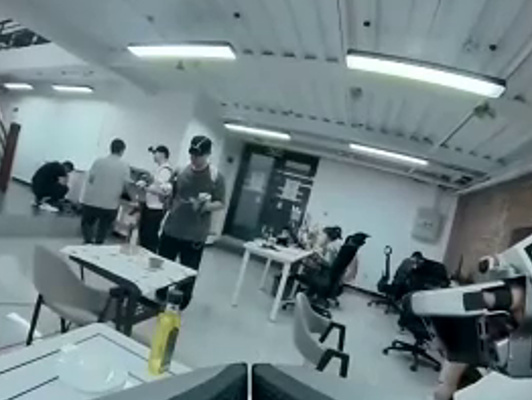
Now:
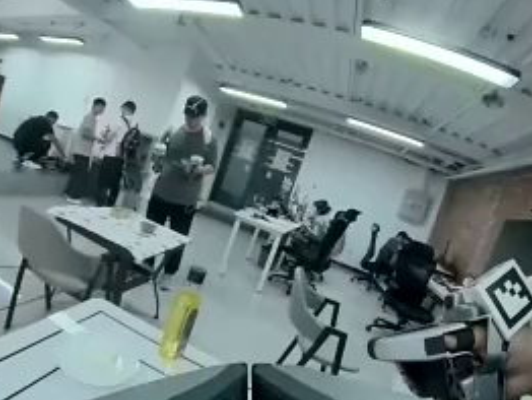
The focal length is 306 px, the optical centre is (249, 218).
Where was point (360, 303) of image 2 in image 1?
[377, 326]
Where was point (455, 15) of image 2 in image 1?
[436, 33]
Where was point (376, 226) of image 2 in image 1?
[388, 248]
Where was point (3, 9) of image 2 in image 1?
[15, 60]
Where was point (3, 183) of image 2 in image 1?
[22, 226]
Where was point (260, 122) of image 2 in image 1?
[268, 155]
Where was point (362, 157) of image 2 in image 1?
[371, 180]
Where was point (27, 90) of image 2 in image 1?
[42, 137]
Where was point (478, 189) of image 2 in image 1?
[488, 201]
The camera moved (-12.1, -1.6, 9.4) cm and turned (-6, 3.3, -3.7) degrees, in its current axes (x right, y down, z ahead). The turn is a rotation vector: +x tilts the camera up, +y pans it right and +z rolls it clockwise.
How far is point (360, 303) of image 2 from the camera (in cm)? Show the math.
Match in image 1: (377, 326)
Lens distortion: too large to triangulate
Depth by eye ≈ 445.3 cm
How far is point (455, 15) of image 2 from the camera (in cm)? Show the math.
Match in image 1: (436, 33)
Lens distortion: too large to triangulate
Depth by eye ≈ 198.9 cm
